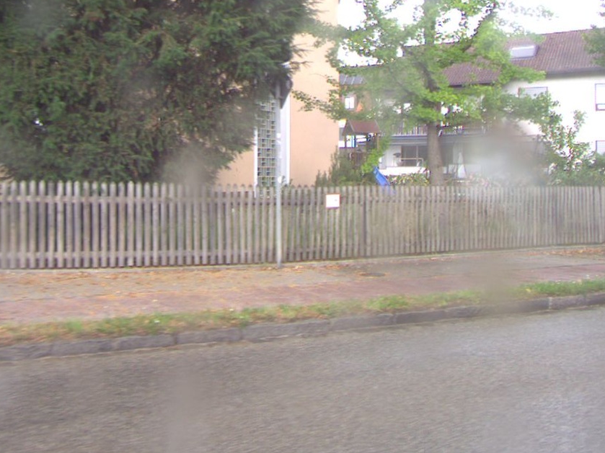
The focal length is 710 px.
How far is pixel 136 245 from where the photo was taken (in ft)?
30.4

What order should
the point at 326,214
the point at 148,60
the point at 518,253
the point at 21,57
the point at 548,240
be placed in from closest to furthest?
the point at 21,57, the point at 148,60, the point at 326,214, the point at 518,253, the point at 548,240

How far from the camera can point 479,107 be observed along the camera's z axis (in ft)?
42.9

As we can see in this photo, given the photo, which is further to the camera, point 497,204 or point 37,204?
point 497,204

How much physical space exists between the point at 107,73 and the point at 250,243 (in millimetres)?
2818

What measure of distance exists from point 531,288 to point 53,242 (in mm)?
5346

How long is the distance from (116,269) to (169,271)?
0.63 metres

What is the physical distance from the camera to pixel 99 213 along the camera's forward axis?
327 inches

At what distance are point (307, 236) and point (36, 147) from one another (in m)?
3.81

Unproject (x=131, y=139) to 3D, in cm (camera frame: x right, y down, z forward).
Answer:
(-210, -102, 851)

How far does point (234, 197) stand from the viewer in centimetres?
914

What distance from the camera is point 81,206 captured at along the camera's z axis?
322 inches

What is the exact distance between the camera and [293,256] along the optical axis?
977 cm

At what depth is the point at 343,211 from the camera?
1014 cm

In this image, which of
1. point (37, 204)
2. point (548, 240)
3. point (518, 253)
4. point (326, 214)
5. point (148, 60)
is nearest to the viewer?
point (148, 60)

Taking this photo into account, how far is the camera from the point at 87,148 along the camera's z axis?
27.0 ft

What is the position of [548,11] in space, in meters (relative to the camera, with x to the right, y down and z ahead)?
(3.66, -3.14, 11.18)

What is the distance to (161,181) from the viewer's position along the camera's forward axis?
28.9 ft

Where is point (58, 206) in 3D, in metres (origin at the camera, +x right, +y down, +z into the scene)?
(-3.04, -0.22, 8.51)

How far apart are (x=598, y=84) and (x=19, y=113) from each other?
36.5 metres

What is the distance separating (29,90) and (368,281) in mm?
4466

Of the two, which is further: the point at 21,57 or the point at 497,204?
the point at 497,204

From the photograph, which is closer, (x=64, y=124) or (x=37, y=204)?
(x=64, y=124)
